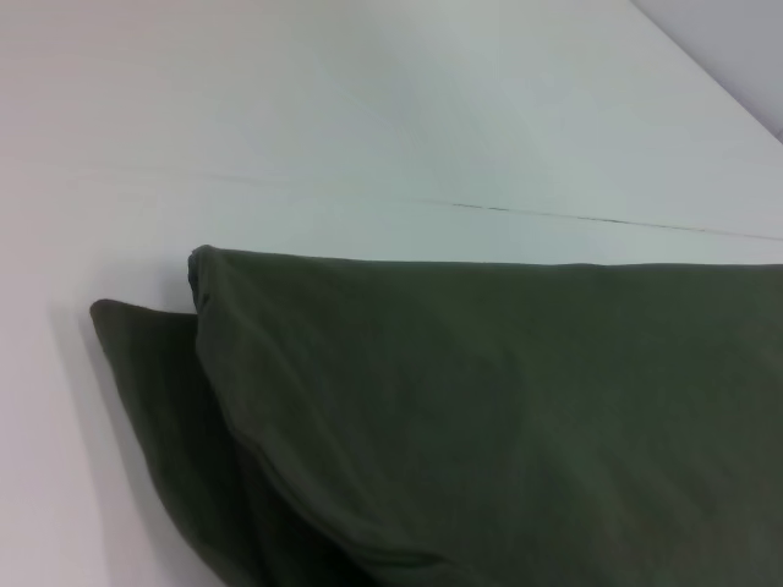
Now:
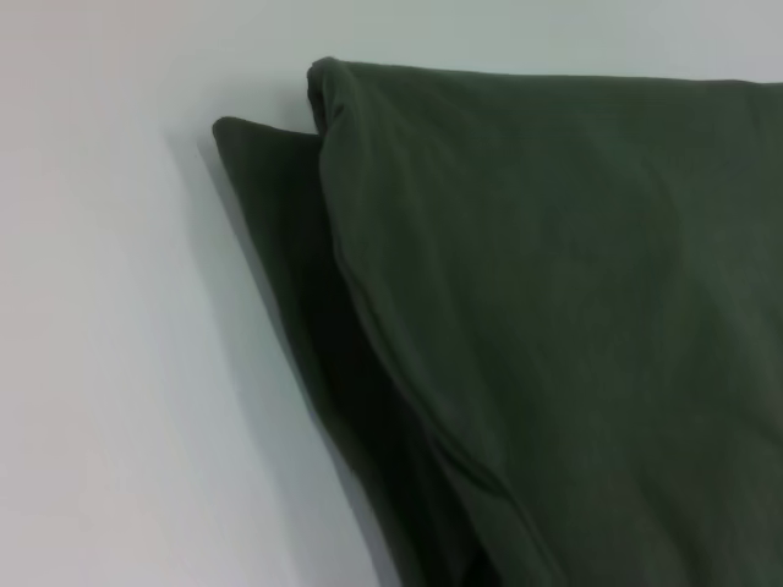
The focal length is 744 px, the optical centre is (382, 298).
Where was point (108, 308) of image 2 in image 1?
out of view
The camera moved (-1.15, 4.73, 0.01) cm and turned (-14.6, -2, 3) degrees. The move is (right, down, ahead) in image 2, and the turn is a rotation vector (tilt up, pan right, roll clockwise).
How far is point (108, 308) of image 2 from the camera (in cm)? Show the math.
Match in image 1: out of view, so can't triangulate
Depth by eye ≈ 22.6 cm
